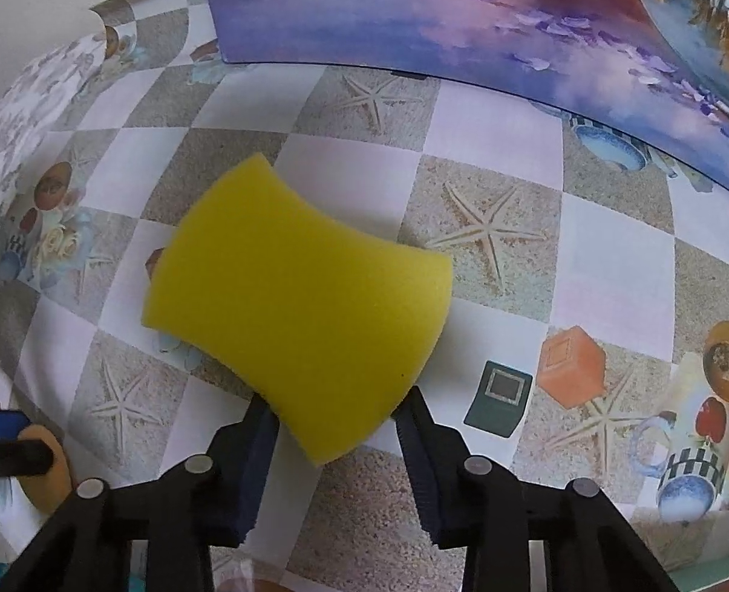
### Give the depth of the spot at (377, 20) relative to the camera. Report lengths in m.
Looks like 0.150 metres.

### depth of the spot at (225, 434)
Report lengths in m.
Roughly 0.087 metres from the viewpoint.

### Taking 0.21 metres as the threshold, is the spot at (423, 328) beyond it from the camera?
No

### what's the real distance the spot at (423, 328) to the spot at (465, 11)
Report lengths in m.
approx 0.149 metres

### Please tell me whether the spot at (34, 224) or the spot at (582, 403) is farther from the camera.
Probably the spot at (34, 224).

